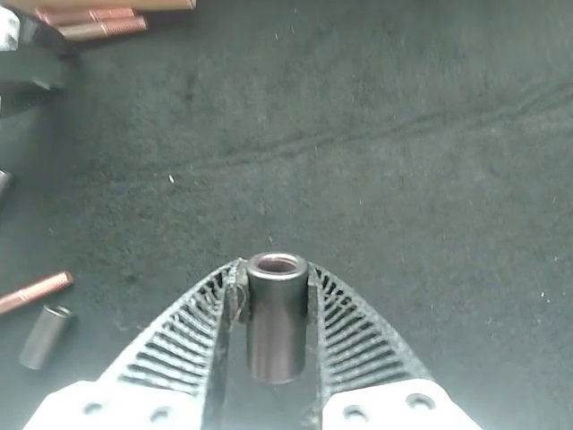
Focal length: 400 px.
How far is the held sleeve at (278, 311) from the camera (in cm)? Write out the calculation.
Actual span ≈ 4.2 cm
Opposite edges: (278, 253), (278, 383)
Span in pixels = 383 - 253 = 130 px
Depth = focal length * actual span / span in pixels = 400 * 4.2 / 130 = 12.9 cm
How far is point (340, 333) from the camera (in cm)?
10.0
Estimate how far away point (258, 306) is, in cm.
12.4
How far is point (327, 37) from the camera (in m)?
0.27
